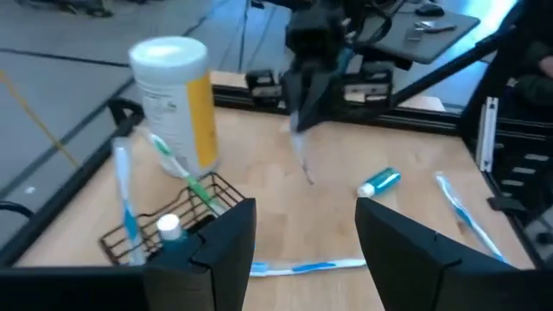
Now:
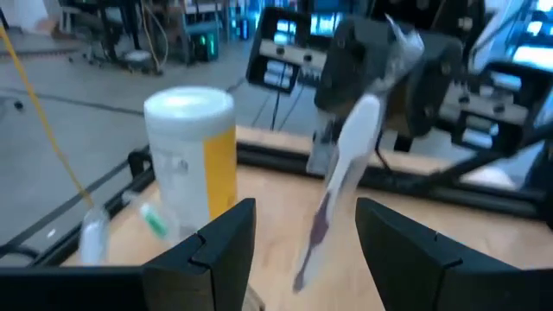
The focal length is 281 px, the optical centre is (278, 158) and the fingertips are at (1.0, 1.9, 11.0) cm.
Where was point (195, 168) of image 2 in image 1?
[181, 107]
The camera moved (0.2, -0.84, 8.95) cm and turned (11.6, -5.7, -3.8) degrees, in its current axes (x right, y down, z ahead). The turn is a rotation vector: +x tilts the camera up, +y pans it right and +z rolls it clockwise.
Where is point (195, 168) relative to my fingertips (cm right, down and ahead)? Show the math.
In image 1: (181, 107)
Lens distortion: small
Corrected for the turn = (181, 107) rotated by (-11.6, 5.7, 3.8) degrees = (214, 160)
Shift in x = 214 - 195 = 19 px
Pixels from centre = 214 - 278 = -64 px
Depth = (focal length * move right - pixels from centre * move ahead) / shift = (281 * 0.2 - (-64) * 8.95) / 19 = (56.2 - (-572.8)) / 19 = 629 / 19 = 33.1 cm
Right of the camera = (x - centre x) * depth / focal length = (195 - 278) * 33.1 / 281 = -9.8 cm
Down from the camera = (y - centre y) * depth / focal length = (168 - 158) * 33.1 / 281 = 1.2 cm
From the fingertips = (right, down, depth) - fingertips = (-9.8, 1.2, 33.1) - (1.0, 1.9, 11.0) = (-10.8, -0.7, 22.1) cm
Between the fingers? no
